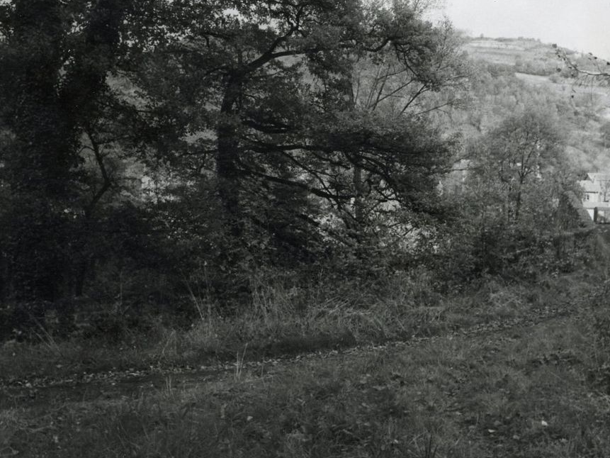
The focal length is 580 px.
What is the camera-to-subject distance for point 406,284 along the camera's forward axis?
12.7 metres

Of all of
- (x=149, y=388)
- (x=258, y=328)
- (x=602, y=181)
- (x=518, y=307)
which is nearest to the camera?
(x=149, y=388)

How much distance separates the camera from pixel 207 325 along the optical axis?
1013 centimetres

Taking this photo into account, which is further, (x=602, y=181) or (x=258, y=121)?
(x=602, y=181)

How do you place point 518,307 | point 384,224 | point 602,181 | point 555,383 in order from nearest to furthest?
point 555,383, point 518,307, point 384,224, point 602,181

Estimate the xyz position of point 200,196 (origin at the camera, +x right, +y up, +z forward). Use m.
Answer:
(-2.53, 0.80, 14.35)

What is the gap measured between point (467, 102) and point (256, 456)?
915 inches

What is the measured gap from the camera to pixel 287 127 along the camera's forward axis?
1646 centimetres

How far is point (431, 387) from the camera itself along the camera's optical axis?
6.26 meters

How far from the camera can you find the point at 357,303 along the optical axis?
1157 centimetres

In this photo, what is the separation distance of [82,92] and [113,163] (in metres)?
2.33

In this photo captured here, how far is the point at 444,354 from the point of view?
782 centimetres

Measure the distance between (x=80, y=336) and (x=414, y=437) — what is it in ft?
25.3

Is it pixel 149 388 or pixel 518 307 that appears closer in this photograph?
pixel 149 388

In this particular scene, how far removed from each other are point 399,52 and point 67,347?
43.2 ft

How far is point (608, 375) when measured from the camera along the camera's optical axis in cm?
576

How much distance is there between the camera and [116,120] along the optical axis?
1459cm

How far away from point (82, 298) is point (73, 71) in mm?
5145

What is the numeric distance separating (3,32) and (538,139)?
27869 millimetres

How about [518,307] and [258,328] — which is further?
[518,307]

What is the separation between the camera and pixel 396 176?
1646cm

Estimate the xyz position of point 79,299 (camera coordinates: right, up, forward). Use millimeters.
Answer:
(-4501, -1412, 12078)

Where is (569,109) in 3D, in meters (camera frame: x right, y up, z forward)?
(28.10, 12.67, 59.73)
